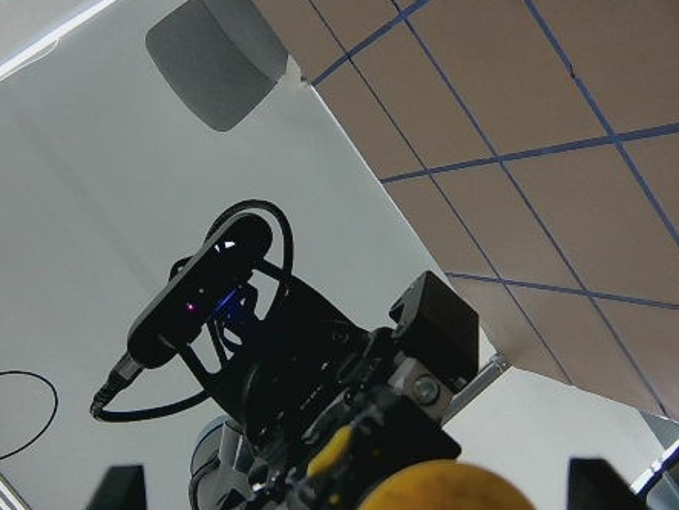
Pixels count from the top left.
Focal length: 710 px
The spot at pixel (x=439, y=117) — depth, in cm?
It's 106.3 cm away.
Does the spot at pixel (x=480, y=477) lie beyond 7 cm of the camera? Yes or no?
yes
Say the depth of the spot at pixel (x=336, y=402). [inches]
10.9 in, roughly.
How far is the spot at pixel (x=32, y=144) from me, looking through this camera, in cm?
Somewhere near 242.7 cm.
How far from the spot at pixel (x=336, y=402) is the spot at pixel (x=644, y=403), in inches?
It comes to 39.8 in.
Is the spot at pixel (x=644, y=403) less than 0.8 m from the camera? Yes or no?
no
